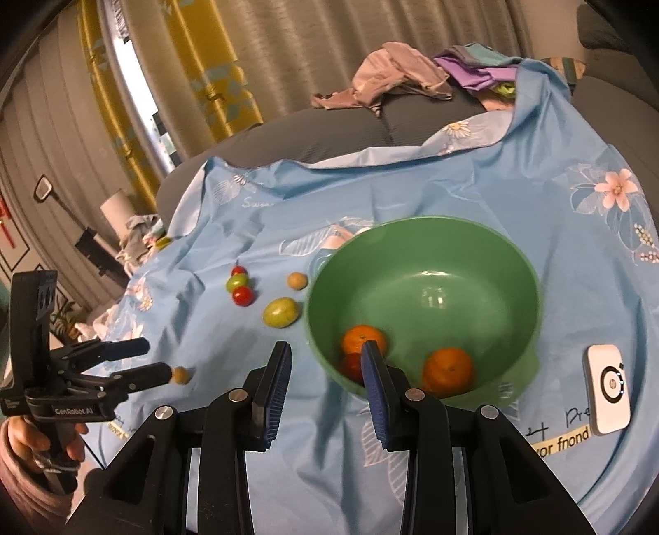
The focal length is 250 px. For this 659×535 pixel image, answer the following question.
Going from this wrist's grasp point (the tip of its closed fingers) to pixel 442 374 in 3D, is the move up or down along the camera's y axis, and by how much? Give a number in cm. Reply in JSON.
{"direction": "down", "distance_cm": 3.5}

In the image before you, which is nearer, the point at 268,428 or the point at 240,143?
the point at 268,428

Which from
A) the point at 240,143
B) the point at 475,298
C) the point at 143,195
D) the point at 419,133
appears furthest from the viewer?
the point at 143,195

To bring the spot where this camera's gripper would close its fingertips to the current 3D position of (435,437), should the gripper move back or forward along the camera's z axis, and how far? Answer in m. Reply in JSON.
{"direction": "back", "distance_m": 0.073}

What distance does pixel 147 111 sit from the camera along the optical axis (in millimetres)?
774

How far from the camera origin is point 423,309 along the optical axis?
0.860 ft

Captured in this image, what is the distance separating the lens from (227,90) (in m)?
0.783

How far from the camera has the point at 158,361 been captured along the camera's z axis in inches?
12.23

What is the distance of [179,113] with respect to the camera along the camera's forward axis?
78.6 centimetres

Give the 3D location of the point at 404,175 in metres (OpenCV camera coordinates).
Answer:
(0.171, -0.240, 0.515)

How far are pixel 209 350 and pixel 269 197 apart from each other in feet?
1.475

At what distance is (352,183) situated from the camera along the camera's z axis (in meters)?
0.568

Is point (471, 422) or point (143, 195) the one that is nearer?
point (471, 422)

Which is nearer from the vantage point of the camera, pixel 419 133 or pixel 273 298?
pixel 273 298

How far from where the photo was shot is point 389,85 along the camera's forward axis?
1.500 ft

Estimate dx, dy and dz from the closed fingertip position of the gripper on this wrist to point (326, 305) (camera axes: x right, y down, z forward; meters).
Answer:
(-0.003, -0.014, 0.118)

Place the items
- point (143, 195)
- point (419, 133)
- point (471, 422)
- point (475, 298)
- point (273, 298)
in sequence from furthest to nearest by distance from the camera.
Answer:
point (143, 195) > point (419, 133) > point (273, 298) > point (475, 298) > point (471, 422)

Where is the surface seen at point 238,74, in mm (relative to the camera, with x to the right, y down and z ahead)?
(-384, -886, 760)

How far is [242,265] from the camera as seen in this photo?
0.419 m

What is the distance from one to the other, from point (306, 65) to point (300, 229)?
0.828 m

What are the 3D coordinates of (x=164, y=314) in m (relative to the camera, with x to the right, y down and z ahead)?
(-0.315, 0.062, 0.411)

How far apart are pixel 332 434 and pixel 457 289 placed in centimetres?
20.0

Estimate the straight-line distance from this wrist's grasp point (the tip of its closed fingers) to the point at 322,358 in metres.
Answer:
0.050

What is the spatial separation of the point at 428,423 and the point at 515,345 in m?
0.171

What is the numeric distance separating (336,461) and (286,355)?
130 mm

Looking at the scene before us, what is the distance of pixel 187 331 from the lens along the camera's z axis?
368 mm

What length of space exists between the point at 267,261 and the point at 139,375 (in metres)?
0.290
